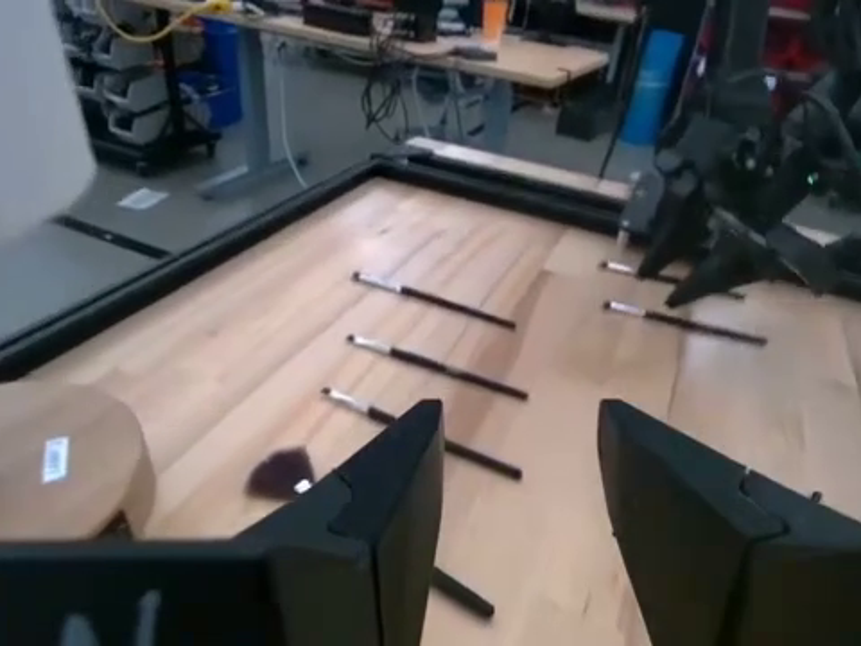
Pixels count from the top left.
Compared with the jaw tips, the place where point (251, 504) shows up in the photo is lower.
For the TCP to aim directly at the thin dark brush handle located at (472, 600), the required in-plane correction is 1.0 centimetres left and 15.6 centimetres down.
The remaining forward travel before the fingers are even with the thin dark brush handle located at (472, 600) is 11.4 centimetres.
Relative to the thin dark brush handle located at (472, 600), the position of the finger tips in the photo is higher.
